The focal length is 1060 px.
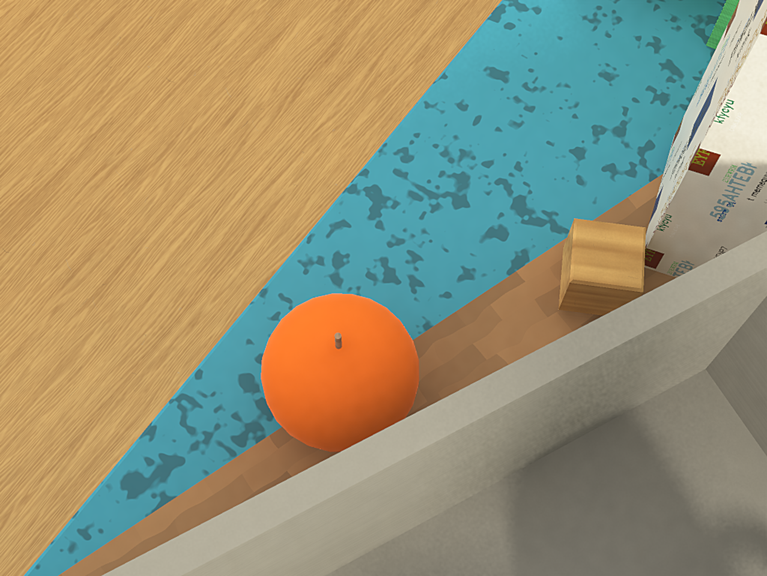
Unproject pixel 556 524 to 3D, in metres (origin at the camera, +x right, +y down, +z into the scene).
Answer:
(0.069, 0.094, 0.423)

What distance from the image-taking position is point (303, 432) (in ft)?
1.32

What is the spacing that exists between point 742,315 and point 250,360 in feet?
0.66

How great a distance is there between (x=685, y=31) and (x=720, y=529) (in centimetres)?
25.0

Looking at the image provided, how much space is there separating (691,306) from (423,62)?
1350 mm

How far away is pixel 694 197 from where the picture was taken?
0.41 meters

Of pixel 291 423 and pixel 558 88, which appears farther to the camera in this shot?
pixel 558 88

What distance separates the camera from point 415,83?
1622 mm

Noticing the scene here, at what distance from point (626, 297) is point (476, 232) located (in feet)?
0.25

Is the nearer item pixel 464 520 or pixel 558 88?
pixel 464 520

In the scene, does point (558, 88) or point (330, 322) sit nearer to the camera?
point (330, 322)

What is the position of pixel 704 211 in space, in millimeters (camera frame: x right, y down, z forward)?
(127, -30, 419)

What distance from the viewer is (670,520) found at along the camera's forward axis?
0.42 meters

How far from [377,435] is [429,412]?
0.02m

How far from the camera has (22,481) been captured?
1359mm

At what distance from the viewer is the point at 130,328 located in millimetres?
1449

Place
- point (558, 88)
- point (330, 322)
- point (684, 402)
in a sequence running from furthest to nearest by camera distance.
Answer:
point (558, 88) → point (684, 402) → point (330, 322)

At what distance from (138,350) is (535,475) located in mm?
1079

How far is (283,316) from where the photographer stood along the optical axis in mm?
464

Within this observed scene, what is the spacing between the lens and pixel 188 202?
5.022 feet

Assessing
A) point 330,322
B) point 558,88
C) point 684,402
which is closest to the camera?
point 330,322

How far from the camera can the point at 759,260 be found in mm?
342

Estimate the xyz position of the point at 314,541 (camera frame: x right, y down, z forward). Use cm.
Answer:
(-2.3, 8.4, 35.0)
